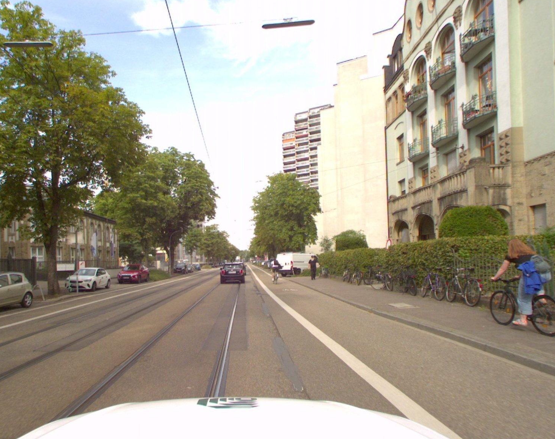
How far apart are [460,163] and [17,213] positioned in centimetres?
2467

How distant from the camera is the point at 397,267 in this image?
1579 cm

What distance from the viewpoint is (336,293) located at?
53.3 feet

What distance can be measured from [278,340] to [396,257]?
10.2 meters

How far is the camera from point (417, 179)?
27.2 meters

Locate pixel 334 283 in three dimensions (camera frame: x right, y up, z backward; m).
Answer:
(3.16, -3.75, -21.85)

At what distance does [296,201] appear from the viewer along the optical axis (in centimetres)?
4503

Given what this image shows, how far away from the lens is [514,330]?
7363mm

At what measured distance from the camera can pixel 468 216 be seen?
13.7m

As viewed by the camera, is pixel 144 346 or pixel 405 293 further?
pixel 405 293

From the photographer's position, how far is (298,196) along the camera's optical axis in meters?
45.0

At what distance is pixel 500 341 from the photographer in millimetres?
6493

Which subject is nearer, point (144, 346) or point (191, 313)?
point (144, 346)

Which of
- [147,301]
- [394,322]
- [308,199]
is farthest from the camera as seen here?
[308,199]

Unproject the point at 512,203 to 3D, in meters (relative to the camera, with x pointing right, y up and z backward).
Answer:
(9.96, 0.55, -17.84)

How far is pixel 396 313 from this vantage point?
32.4ft

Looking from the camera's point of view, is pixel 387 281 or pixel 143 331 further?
pixel 387 281

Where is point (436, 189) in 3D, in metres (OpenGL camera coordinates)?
(8.13, 1.44, -21.05)

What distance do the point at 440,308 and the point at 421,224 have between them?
659 inches

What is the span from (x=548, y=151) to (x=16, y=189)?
22816 mm

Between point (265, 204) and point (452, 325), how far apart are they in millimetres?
55559

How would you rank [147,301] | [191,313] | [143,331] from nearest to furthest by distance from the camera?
[143,331] → [191,313] → [147,301]

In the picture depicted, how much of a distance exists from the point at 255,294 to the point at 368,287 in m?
5.77
